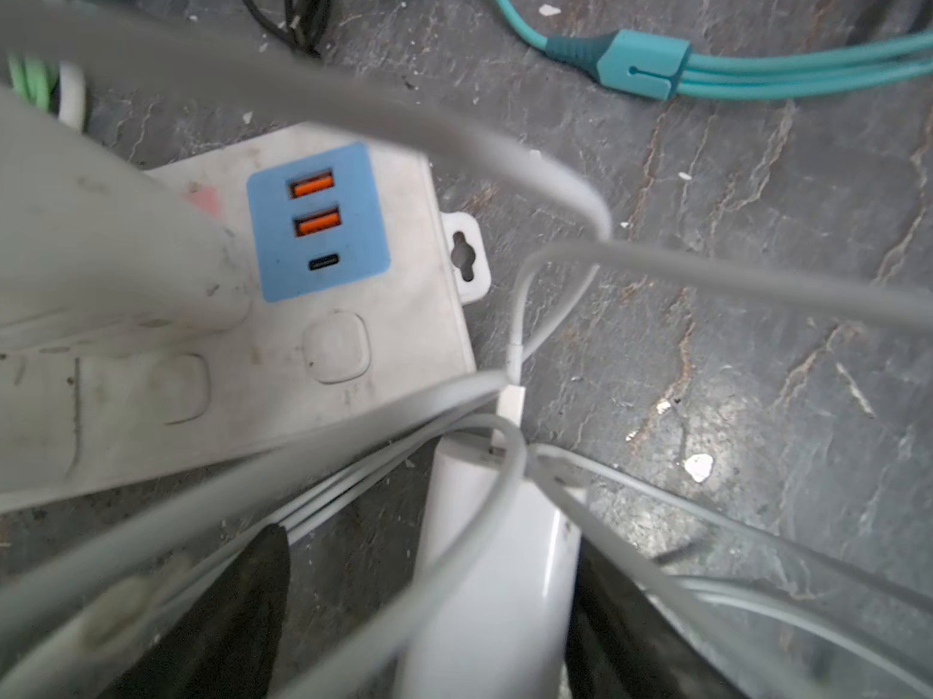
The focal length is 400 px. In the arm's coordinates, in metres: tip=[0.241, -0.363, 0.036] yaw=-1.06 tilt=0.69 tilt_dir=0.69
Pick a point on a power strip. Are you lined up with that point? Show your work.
Power strip: pixel (282, 386)
Going straight down, the gripper lands at: (428, 527)
Error right in the image: about -0.031 m
Error up in the image: about 0.036 m
Image right, in the arm's axes = (cos(yaw), sin(yaw)) = (cos(-1.06), sin(-1.06)) = (0.489, -0.872)
Image up, in the arm's axes = (-sin(yaw), cos(yaw)) = (0.872, 0.489)
Move = error right * image right + error up * image up = -0.031 * (0.489, -0.872) + 0.036 * (0.872, 0.489) = (0.016, 0.045) m
Target = tip + move = (0.241, -0.363) + (0.016, 0.045) = (0.257, -0.318) m
Length of the move = sqrt(0.016^2 + 0.045^2) = 0.048 m
Lined up (within 0.02 m)? 0.048 >= 0.02, so no
